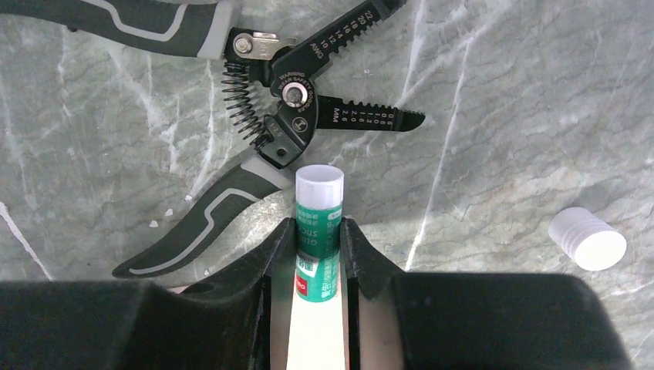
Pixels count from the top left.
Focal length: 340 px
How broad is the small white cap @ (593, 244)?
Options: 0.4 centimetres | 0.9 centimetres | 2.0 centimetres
2.0 centimetres
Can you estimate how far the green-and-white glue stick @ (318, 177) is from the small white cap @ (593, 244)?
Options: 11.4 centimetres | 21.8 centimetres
11.4 centimetres
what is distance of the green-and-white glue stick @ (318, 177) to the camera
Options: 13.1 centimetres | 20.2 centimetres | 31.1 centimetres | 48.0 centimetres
13.1 centimetres
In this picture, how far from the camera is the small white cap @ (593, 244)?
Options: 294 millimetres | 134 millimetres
134 millimetres
